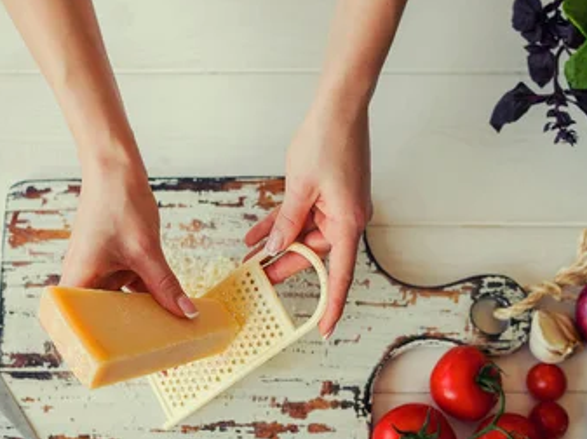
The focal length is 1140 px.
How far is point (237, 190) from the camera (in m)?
0.912
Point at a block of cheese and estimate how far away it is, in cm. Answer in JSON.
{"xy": [129, 333], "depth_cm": 74.7}
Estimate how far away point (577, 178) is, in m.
0.943
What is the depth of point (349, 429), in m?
0.883
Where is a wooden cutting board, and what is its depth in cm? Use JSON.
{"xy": [269, 398], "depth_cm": 88.8}
